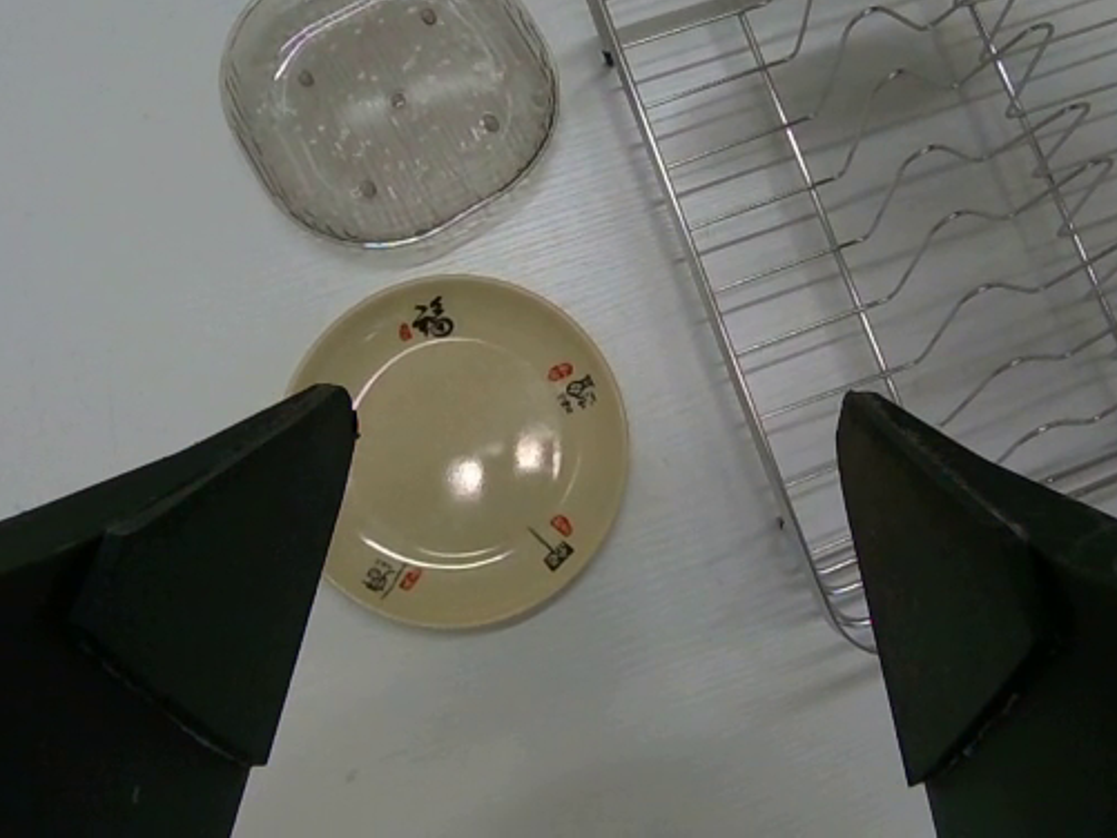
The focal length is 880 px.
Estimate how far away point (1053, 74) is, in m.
0.441
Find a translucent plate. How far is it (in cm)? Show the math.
Position in the image: (386, 74)
Endpoints: (262, 177), (525, 9)
Size in the image = sqrt((525 - 262)^2 + (177 - 9)^2) = 312 px
Real size: about 14.6 cm
Distance = focal length * real size / size in the image = 880 * 14.6 / 312 = 41.2 cm
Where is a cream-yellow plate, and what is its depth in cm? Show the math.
Position in the image: (491, 453)
Endpoints: (437, 279), (497, 620)
Size in the image = sqrt((497 - 437)^2 + (620 - 279)^2) = 346 px
Real size: about 15.1 cm
Distance = focal length * real size / size in the image = 880 * 15.1 / 346 = 38.4 cm
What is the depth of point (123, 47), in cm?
41.1
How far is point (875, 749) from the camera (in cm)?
38.4
